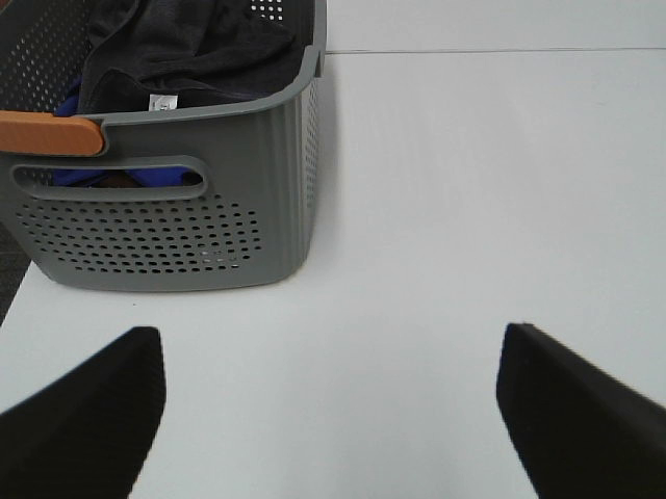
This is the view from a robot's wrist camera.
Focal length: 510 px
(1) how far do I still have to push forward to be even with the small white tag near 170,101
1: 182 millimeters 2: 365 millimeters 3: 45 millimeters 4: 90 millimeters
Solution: 2
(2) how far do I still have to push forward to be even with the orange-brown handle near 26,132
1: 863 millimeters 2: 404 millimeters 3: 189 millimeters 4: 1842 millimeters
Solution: 3
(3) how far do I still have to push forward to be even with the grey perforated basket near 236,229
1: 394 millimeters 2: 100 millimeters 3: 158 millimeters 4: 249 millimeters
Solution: 4
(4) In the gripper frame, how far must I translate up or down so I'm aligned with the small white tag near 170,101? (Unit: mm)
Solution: up by 14 millimeters
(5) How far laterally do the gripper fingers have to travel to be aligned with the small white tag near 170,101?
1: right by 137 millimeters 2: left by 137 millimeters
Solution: 2
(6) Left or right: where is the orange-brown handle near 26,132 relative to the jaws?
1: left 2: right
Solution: 1
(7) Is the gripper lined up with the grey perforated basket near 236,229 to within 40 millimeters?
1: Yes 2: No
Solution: 2
